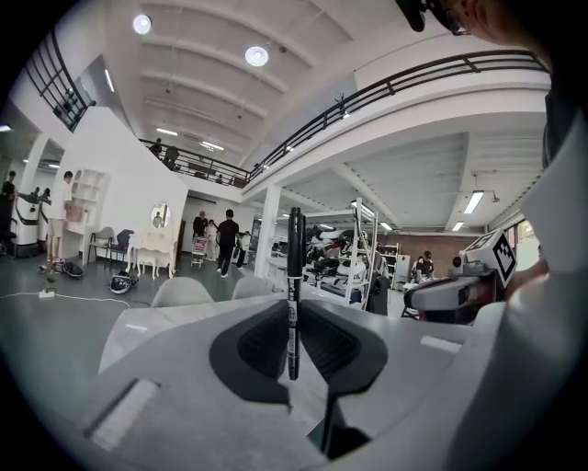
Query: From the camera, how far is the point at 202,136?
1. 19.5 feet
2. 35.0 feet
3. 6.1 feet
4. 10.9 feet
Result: 1.
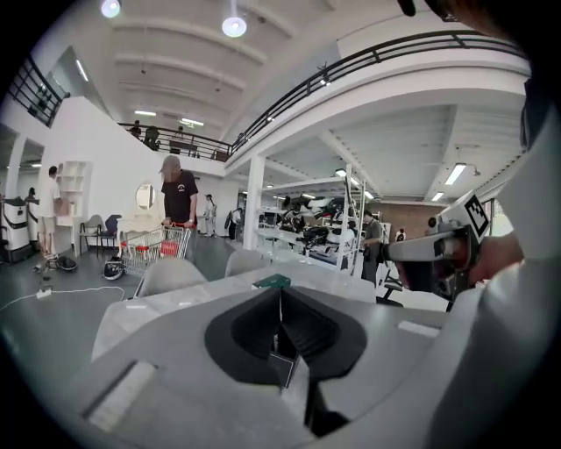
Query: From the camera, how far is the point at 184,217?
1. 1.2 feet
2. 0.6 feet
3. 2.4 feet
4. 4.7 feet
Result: 4.
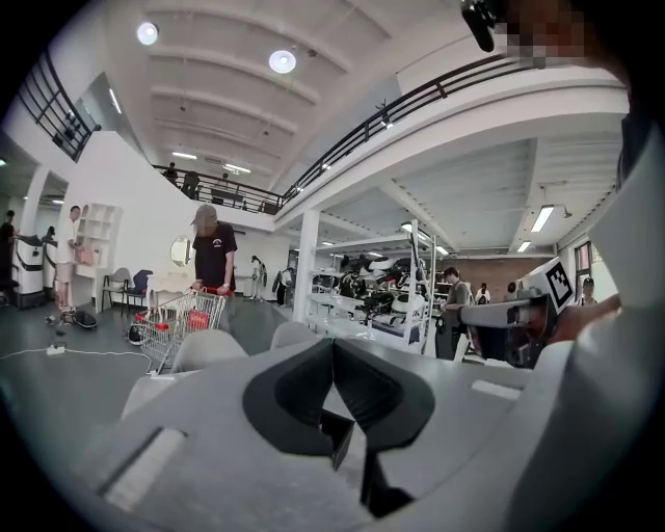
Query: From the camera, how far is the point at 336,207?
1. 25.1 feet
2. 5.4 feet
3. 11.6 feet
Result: 3.
